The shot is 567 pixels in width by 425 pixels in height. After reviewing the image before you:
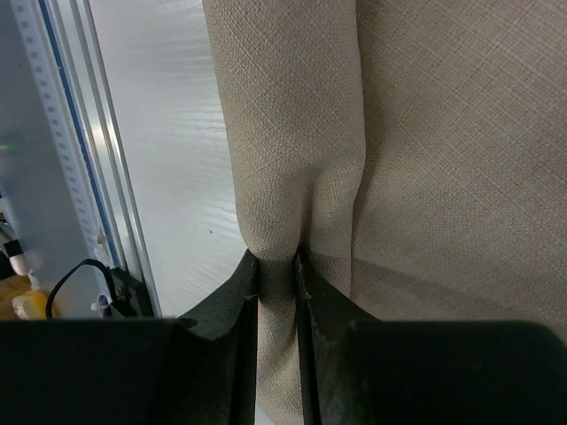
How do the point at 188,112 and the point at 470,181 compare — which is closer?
the point at 470,181

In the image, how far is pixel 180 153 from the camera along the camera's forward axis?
0.656 ft

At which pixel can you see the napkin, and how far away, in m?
[425,133], 0.106 m

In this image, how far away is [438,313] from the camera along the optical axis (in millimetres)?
123

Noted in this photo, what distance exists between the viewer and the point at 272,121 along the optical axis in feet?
0.354

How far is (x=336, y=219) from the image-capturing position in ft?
0.416

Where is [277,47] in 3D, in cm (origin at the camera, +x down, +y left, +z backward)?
(-4.8, 0.1, -9.9)

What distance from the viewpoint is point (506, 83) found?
0.290ft

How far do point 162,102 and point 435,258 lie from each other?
0.533 ft

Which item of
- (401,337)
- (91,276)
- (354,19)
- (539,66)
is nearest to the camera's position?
(401,337)

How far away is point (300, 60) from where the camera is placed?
10.0cm

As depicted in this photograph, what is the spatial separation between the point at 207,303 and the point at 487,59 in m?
0.098

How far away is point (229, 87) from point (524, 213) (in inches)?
3.73

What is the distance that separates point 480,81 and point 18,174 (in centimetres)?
55.8

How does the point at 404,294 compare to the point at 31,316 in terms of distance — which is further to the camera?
the point at 31,316

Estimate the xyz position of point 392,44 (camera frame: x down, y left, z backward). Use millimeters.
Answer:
(-51, -33, -103)

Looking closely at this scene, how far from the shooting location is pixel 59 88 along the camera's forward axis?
27.2cm

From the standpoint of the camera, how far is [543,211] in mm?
92
